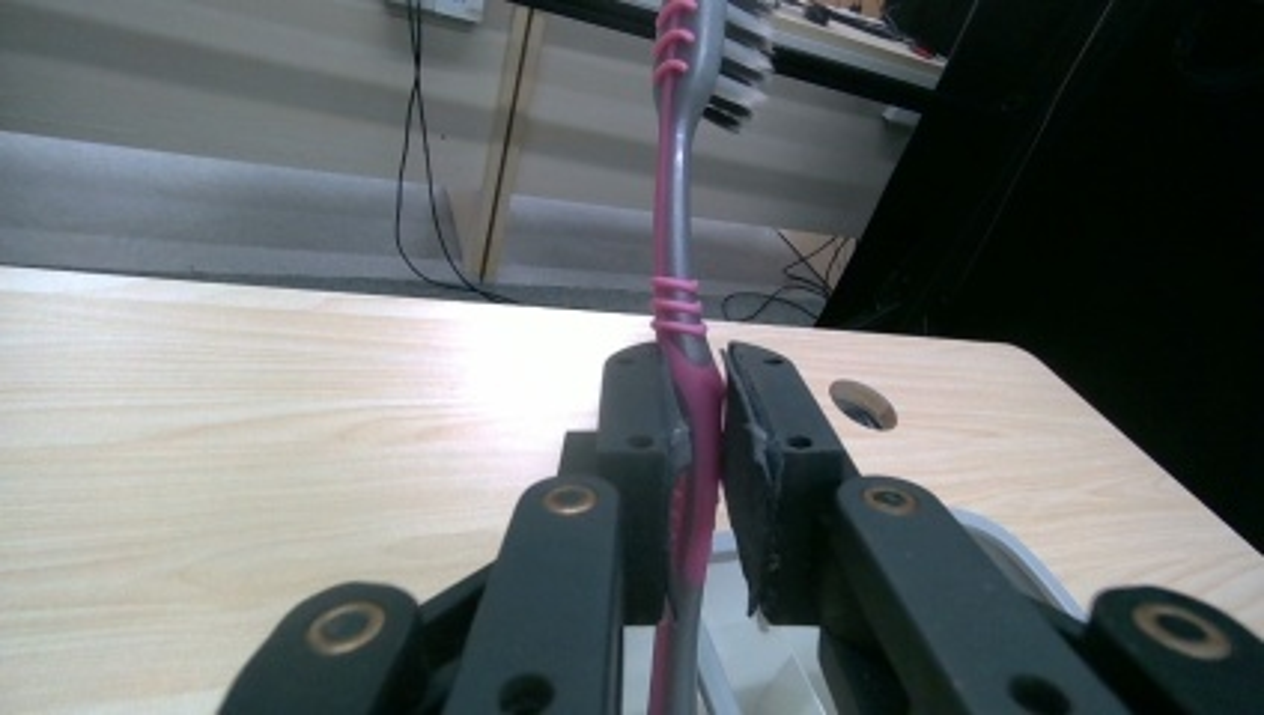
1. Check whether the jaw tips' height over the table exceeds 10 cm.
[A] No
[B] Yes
B
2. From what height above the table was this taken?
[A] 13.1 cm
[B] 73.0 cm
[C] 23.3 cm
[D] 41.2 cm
C
